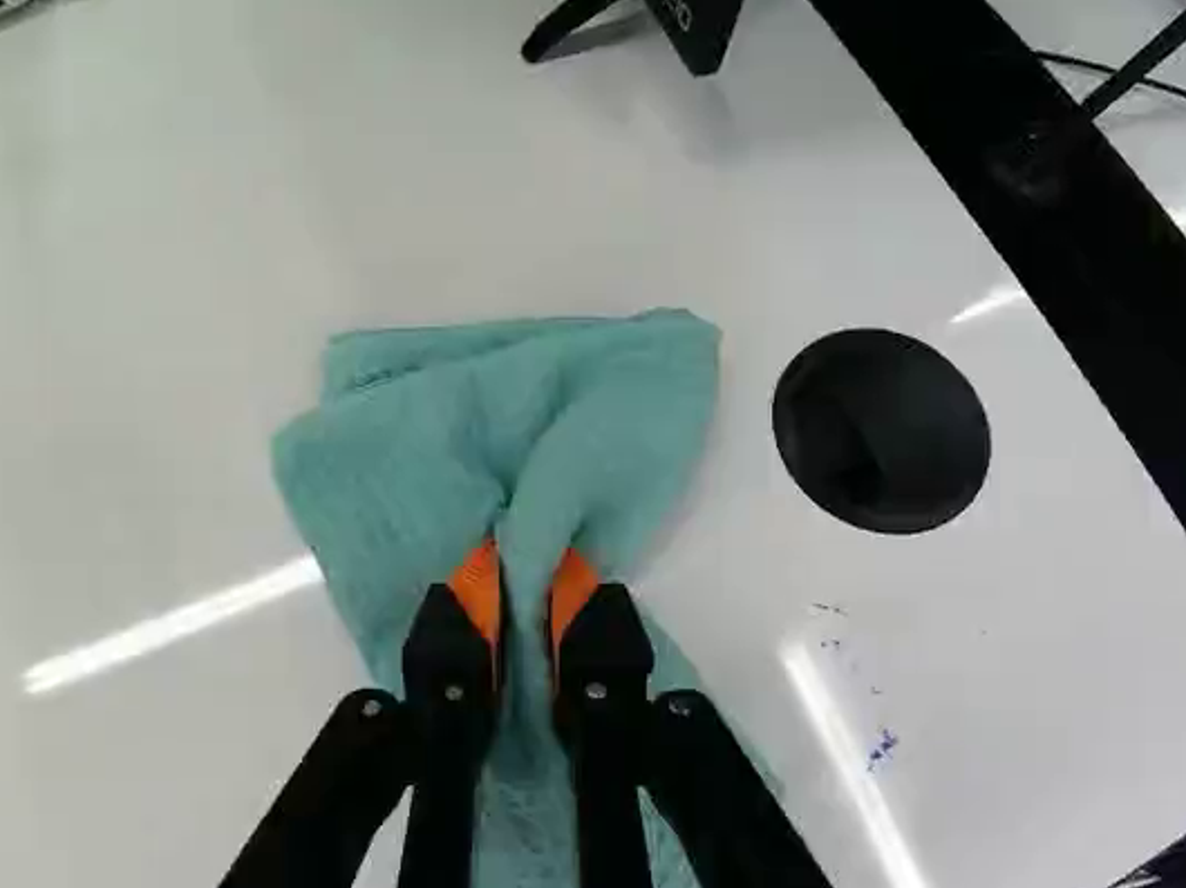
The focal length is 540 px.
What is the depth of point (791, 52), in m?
0.267
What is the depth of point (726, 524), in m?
0.212
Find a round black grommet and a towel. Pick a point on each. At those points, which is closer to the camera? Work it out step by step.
Round black grommet: at (882, 430), depth ≈ 22.0 cm
Towel: at (455, 448), depth ≈ 19.8 cm
Comparison: 19.8 < 22.0
Closer to the camera: towel
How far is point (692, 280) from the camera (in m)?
0.238
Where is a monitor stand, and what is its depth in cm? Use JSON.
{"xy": [659, 1], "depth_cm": 21.5}
